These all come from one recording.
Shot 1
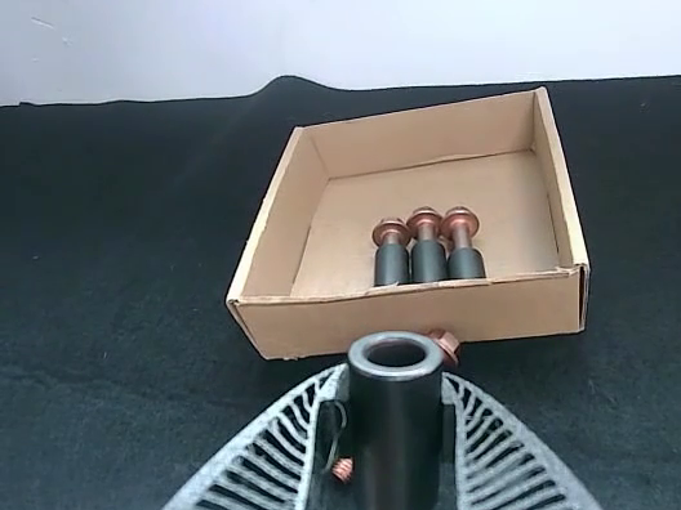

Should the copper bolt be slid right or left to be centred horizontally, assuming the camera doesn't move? Left.
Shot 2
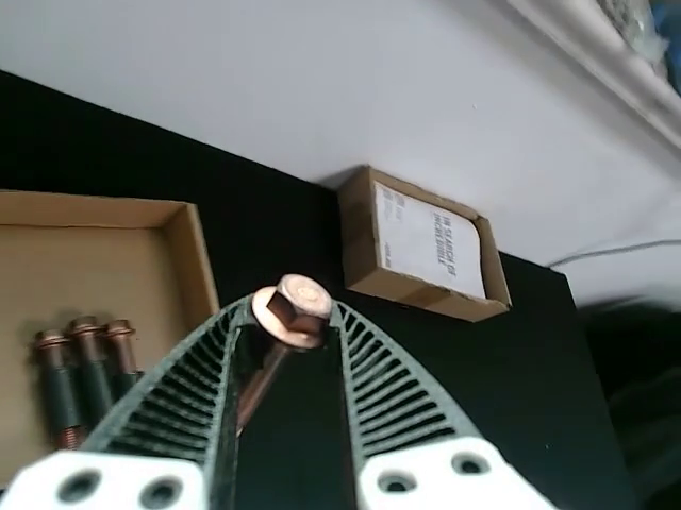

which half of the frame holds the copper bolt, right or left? Left.
